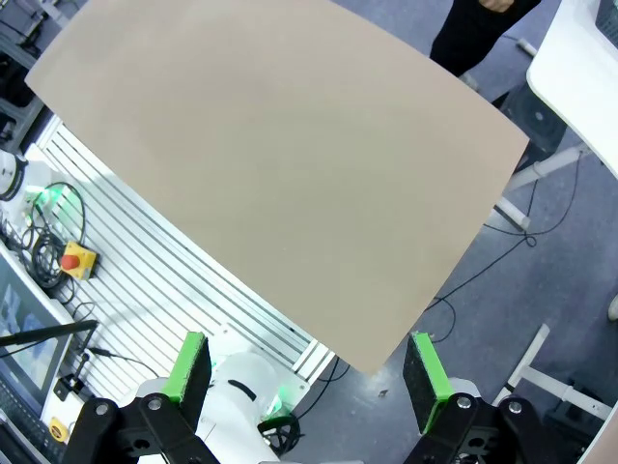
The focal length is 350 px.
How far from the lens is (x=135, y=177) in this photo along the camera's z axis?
0.65 metres

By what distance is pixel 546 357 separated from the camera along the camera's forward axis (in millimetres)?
1426

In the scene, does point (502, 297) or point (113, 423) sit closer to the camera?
point (113, 423)

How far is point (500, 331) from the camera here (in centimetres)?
145.5

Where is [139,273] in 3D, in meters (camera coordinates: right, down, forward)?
(-0.412, 0.083, 0.774)

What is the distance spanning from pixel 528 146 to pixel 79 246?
150.5 cm

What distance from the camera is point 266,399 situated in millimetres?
633

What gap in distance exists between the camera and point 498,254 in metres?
1.49

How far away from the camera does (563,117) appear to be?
0.66 metres

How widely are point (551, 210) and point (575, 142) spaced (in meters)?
0.44

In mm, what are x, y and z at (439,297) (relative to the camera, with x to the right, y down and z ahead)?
(577, 262, 1484)

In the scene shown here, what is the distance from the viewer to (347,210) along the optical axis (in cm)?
63.3

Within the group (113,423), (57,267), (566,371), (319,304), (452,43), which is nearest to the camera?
(113,423)

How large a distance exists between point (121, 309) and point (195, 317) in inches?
8.10

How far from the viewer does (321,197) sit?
0.64m

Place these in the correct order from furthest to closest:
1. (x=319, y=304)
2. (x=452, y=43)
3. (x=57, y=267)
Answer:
1. (x=452, y=43)
2. (x=57, y=267)
3. (x=319, y=304)

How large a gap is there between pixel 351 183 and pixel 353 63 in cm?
26.0

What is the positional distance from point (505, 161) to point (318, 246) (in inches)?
16.71

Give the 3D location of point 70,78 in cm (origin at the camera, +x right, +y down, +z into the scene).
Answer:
(-61.9, -41.1, 68.2)

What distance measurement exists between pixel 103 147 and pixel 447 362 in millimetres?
1551

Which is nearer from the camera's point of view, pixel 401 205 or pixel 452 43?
pixel 401 205

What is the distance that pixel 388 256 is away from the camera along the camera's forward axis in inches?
24.57

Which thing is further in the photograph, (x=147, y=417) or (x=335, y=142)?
(x=335, y=142)
